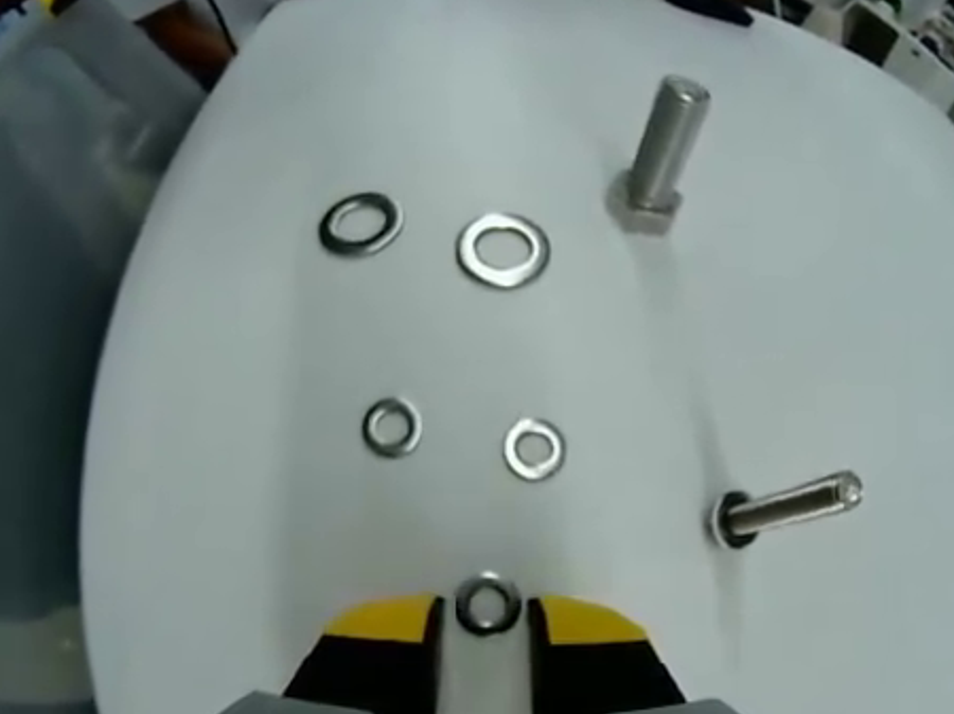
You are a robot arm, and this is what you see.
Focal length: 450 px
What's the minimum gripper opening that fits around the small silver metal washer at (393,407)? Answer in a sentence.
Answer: The estimated width of the small silver metal washer at (393,407) is 1.8 centimetres.
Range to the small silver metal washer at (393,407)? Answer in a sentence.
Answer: Relative to the camera, the small silver metal washer at (393,407) sits at a depth of 14.3 centimetres.
